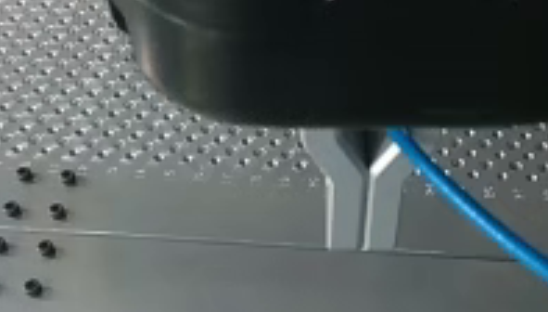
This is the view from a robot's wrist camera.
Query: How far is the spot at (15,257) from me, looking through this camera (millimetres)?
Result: Depth: 536 mm.
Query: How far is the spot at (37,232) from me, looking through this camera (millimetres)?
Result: Depth: 550 mm.
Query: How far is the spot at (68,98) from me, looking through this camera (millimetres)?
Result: Depth: 635 mm.
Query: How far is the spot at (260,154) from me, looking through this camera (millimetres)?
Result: Depth: 597 mm.
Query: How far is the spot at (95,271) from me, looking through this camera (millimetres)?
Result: Depth: 529 mm.
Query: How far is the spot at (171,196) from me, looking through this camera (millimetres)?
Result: Depth: 570 mm.
